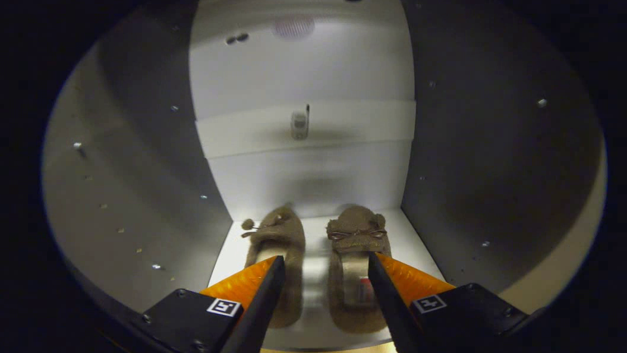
- measured depth of the small metal fitting at <300, 123>: 0.262 m
- the shoe cabinet at <305, 75> vs pixel <277, 182> farther: Pixel <277, 182>
- depth of pixel <309, 234>: 0.307 m
- far object pixel <343, 170> vs pixel <468, 257>: Pixel <343, 170>
